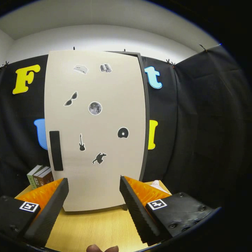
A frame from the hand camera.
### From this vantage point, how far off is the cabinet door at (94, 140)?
32.3 centimeters

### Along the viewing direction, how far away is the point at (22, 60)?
53.1 centimeters

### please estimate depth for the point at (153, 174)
110.3 centimeters

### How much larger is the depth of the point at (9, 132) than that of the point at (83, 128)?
22.4 centimeters

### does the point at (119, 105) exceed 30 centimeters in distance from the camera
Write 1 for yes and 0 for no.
1

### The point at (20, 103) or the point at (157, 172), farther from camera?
The point at (157, 172)

